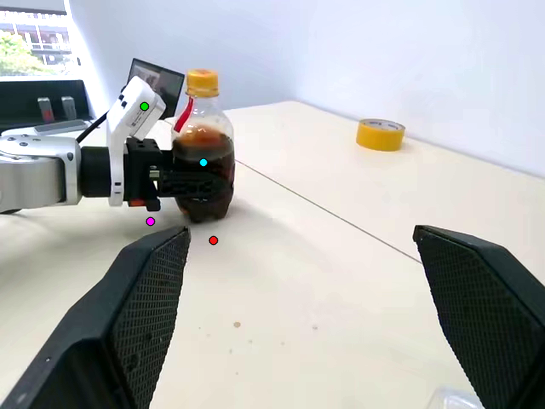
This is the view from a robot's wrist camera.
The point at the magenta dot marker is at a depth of 359 millimeters.
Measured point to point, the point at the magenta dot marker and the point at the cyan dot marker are 90 millimeters apart.
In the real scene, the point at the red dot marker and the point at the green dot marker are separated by 141 millimeters, point to point.
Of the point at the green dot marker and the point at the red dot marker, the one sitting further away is the point at the red dot marker.
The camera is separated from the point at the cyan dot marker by 333 millimeters.
